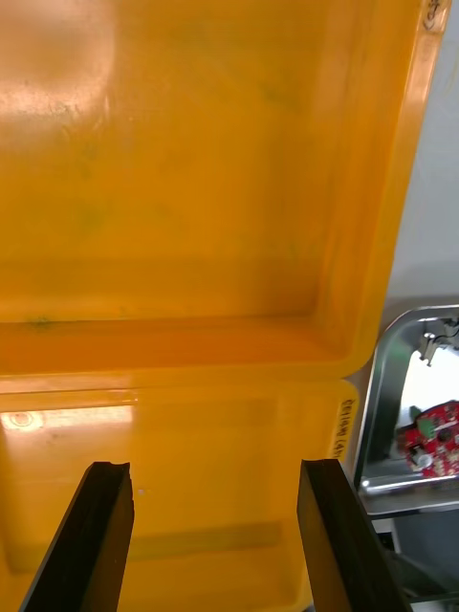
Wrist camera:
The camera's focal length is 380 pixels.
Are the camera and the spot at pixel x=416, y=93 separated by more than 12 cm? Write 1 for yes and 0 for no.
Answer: 1
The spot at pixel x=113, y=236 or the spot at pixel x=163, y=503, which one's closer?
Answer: the spot at pixel x=113, y=236
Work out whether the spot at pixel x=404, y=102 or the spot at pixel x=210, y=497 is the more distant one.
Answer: the spot at pixel x=210, y=497
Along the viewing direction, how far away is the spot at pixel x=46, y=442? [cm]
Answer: 34.5 cm
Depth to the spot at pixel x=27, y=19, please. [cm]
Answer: 21.8 cm
